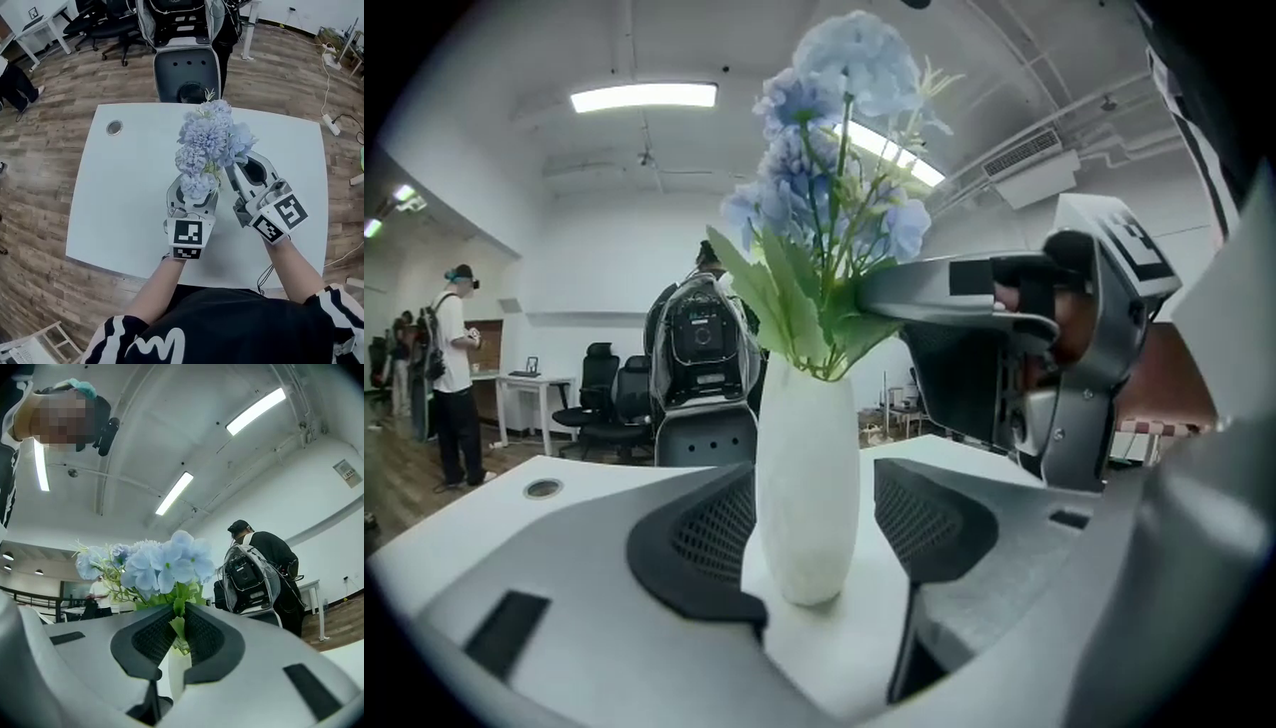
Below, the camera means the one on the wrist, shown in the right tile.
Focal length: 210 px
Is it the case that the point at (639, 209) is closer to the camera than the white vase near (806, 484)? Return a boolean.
false
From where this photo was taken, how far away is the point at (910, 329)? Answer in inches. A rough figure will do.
roughly 5 in
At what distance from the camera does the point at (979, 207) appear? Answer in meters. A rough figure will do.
roughly 2.22 m
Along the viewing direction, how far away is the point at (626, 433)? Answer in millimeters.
roughly 1320 mm
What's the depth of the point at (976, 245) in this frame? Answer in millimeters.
roughly 2388 mm
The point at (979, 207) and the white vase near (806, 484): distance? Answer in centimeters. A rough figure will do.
roughly 381 cm
